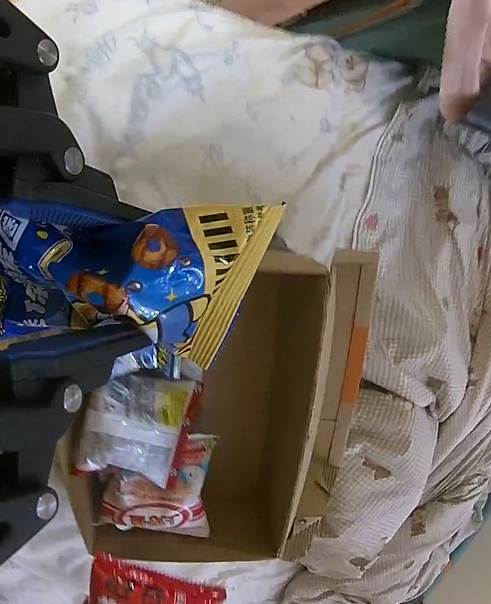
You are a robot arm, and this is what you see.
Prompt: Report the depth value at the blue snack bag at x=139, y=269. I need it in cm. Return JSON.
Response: {"result_cm": 8.8}

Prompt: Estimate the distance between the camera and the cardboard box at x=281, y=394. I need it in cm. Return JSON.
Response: {"result_cm": 31.8}

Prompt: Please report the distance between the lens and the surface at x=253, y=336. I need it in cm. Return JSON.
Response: {"result_cm": 33.5}

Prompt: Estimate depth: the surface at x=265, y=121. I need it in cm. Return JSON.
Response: {"result_cm": 35.6}

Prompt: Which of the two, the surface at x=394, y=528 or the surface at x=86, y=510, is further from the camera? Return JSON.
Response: {"result": "surface at x=394, y=528"}

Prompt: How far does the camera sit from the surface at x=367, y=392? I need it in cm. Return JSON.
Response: {"result_cm": 50.2}

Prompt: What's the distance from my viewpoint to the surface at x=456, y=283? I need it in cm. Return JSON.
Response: {"result_cm": 51.7}

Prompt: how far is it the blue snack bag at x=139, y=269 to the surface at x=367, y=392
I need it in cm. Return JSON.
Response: {"result_cm": 48.3}

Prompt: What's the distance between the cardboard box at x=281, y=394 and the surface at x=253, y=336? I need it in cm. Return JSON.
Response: {"result_cm": 5.9}

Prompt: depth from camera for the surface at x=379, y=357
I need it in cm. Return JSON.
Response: {"result_cm": 48.3}

